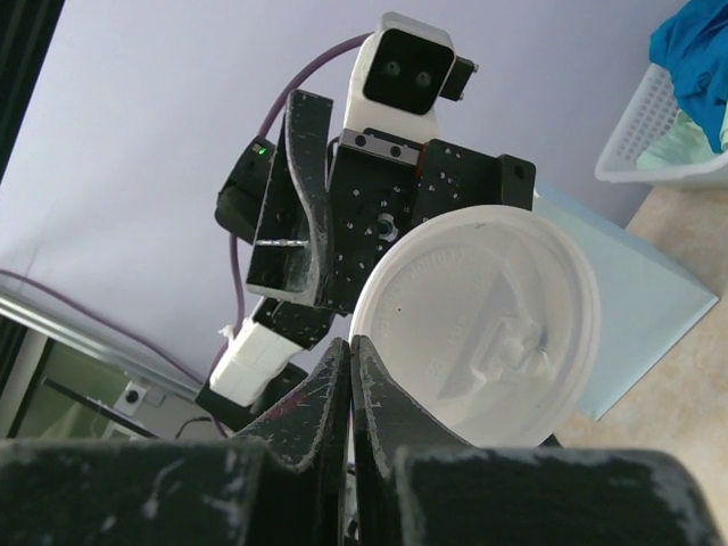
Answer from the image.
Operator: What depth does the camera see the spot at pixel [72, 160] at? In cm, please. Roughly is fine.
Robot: 80 cm
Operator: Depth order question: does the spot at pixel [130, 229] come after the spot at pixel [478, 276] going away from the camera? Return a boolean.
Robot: True
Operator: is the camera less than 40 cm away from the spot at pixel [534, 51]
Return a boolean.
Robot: False
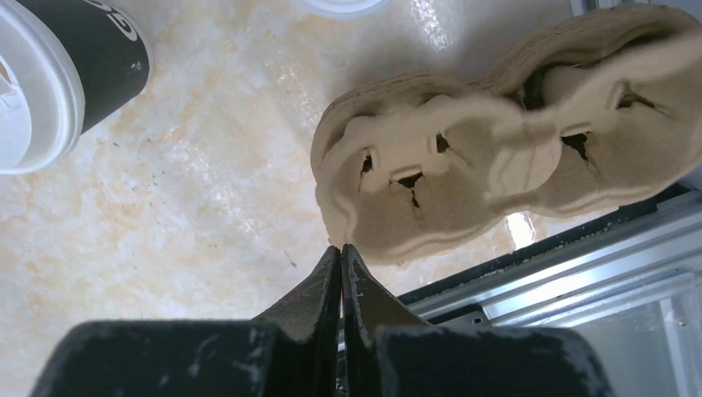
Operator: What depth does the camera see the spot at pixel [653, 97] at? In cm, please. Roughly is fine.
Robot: 18 cm
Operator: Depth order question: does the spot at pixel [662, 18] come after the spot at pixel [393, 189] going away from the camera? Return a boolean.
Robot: False
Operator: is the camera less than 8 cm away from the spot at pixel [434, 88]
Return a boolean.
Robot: False
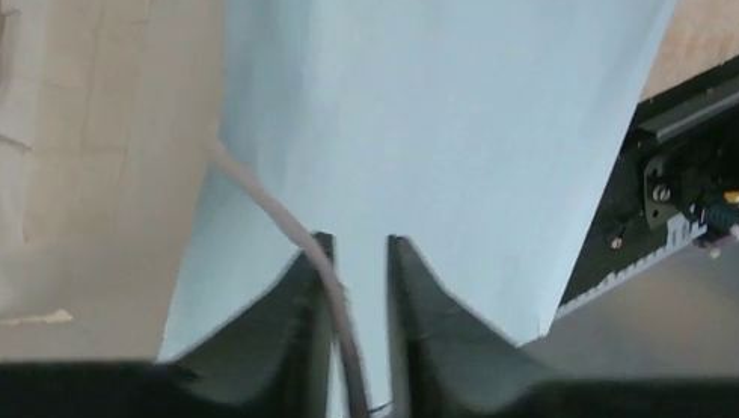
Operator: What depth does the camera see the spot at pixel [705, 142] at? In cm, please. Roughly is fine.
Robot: 53 cm
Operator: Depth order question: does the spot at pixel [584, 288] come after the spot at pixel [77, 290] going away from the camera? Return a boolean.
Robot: True
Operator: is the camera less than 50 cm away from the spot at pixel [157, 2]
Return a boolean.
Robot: True
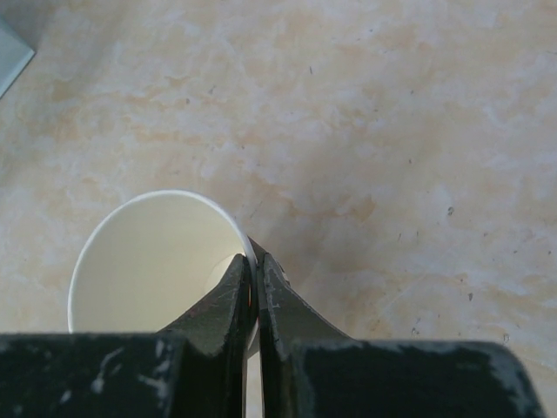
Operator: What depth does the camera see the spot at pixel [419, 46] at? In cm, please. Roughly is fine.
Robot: 29 cm
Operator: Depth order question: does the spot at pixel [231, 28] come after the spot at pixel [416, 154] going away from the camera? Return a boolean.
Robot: True
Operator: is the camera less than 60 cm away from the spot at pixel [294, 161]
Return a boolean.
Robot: True
